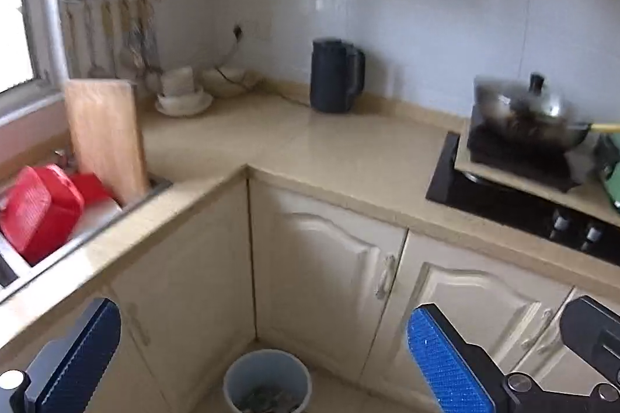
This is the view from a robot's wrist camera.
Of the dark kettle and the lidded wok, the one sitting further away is the dark kettle.
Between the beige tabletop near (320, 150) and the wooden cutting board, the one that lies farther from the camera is the beige tabletop.
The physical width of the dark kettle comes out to 0.178 m.
